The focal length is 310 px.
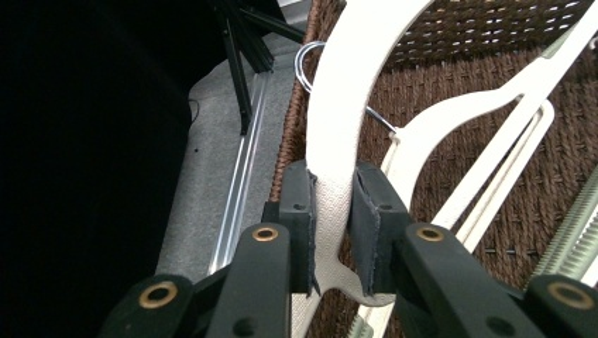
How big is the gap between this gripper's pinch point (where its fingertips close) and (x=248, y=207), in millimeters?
940

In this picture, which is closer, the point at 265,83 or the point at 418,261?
the point at 418,261

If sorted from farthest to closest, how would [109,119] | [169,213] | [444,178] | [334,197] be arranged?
[169,213] > [109,119] > [444,178] > [334,197]

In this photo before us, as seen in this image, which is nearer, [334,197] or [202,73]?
[334,197]

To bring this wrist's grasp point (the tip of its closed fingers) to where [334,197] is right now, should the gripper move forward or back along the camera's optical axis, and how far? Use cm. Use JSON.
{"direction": "back", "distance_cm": 2.0}

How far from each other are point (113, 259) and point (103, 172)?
0.264 meters

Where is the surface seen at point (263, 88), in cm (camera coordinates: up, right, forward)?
(33.3, -15.0, 125.8)

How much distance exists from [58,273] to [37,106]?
0.422 meters

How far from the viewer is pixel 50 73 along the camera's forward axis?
76.7cm

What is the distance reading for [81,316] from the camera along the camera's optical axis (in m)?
0.821

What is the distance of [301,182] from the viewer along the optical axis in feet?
0.288

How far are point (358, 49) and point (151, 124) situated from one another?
1151mm

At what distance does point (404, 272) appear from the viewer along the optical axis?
0.240 feet

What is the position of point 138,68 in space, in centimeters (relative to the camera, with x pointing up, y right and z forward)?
(34.5, -55.0, 104.1)

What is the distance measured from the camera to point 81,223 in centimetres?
82.8

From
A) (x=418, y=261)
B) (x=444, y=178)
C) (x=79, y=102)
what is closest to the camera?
(x=418, y=261)

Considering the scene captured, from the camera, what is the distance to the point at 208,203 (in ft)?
3.608

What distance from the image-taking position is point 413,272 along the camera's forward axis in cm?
6.5

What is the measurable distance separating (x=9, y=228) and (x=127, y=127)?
1.371 ft

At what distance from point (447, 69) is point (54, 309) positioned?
1000 mm

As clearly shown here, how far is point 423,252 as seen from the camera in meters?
0.065

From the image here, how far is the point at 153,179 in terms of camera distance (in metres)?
1.073

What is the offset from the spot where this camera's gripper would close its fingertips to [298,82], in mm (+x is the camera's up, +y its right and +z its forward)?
(60, -10, 72)

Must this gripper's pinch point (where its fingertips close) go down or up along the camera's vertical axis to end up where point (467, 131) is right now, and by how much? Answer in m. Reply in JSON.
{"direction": "up", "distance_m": 0.038}

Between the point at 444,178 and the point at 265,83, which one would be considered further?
the point at 265,83

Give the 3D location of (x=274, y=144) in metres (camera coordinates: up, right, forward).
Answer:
(0.090, -0.092, 1.120)

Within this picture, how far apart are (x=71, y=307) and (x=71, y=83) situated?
0.597m
